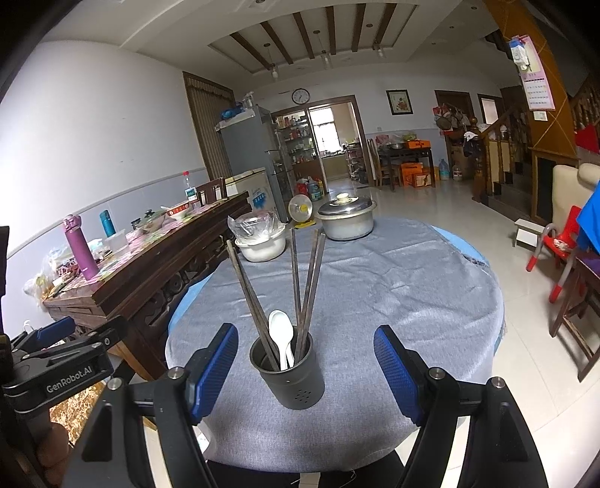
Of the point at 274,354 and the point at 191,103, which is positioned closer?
the point at 274,354

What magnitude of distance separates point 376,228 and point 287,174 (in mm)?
3348

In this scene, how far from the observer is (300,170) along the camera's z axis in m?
4.70

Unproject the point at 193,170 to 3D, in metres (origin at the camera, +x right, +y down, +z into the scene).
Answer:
(-1.265, -1.076, 2.268)

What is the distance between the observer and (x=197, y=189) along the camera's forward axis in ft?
5.51

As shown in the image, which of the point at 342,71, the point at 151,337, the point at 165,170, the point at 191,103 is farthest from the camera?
the point at 342,71

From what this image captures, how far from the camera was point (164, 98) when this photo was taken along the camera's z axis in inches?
65.77

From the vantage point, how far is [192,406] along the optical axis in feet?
0.22

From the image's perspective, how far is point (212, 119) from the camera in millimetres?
2678

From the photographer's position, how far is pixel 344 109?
4.13 m

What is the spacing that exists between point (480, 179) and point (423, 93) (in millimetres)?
2692

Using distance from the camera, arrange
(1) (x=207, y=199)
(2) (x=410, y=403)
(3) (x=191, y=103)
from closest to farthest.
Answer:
(2) (x=410, y=403) < (1) (x=207, y=199) < (3) (x=191, y=103)

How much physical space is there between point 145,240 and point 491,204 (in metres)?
3.50

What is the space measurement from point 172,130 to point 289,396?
8.786ft

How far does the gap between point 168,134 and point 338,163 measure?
397.1cm

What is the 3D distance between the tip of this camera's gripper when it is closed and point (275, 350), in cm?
18.6

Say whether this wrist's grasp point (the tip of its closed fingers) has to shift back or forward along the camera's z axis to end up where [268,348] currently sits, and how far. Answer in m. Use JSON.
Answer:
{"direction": "forward", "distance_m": 0.162}

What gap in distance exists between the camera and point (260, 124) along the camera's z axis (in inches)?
107.25

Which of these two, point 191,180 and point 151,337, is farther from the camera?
point 191,180

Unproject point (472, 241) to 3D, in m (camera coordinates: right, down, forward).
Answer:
(1.535, -0.212, 1.681)

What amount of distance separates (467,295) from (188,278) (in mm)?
801

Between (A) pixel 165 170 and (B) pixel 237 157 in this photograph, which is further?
(B) pixel 237 157

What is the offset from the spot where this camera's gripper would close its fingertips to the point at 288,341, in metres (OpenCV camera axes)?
(-0.022, 0.063, 0.160)

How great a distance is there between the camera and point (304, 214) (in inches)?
117.17

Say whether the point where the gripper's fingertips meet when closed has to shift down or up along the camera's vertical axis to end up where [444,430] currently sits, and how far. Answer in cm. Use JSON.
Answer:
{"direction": "down", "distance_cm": 1.9}

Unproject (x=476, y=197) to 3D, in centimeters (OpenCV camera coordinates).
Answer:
(252.0, -98.8, 256.6)

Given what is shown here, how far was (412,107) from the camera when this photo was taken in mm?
3666
